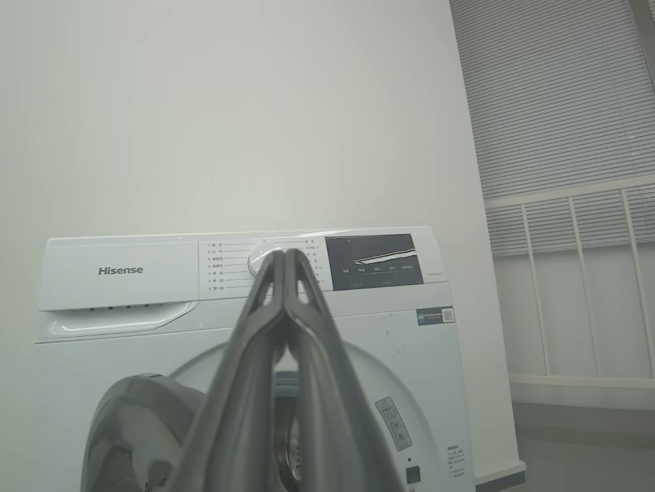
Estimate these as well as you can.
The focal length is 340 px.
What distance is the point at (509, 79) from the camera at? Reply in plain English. Measured from the camera, the point at (509, 79) is 193.2 centimetres away.
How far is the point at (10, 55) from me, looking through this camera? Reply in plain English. The camera sees the point at (10, 55) at a depth of 83.9 centimetres.
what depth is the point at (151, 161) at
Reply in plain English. Seen from the camera, the point at (151, 161) lies at a depth of 95.2 centimetres.
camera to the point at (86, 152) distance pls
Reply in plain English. The distance from the camera to the point at (86, 152) is 89.2 centimetres.
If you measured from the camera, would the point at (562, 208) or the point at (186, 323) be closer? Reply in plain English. Of the point at (562, 208) and the point at (186, 323), the camera is closer to the point at (186, 323).
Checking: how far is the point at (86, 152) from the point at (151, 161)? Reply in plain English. distance from the point at (86, 152) to the point at (151, 161) is roughly 17.8 centimetres
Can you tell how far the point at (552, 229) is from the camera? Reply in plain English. The camera's distance to the point at (552, 229) comes out to 182.1 centimetres.
